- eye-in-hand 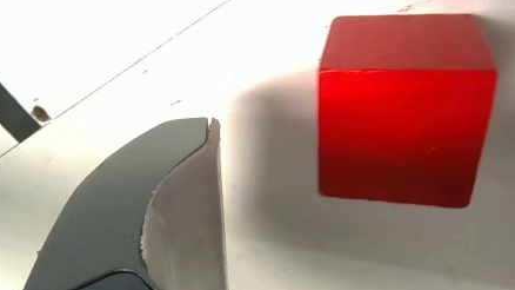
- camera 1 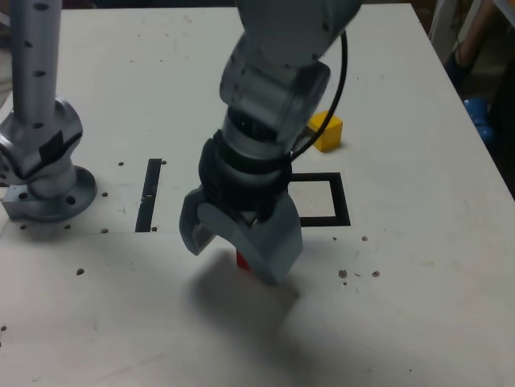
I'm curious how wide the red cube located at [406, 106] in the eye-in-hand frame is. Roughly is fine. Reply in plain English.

The red cube located at [406, 106] in the eye-in-hand frame: about 4 centimetres.

